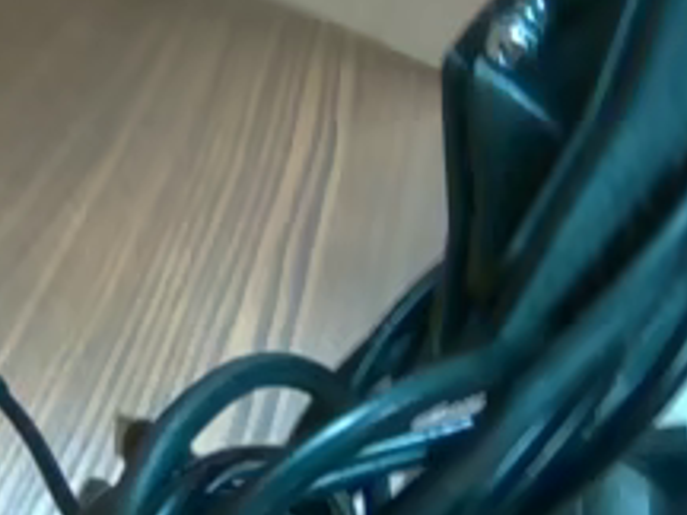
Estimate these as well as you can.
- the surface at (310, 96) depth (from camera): 78.4 cm
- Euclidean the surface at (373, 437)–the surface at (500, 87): 5.8 cm
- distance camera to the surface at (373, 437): 10.6 cm
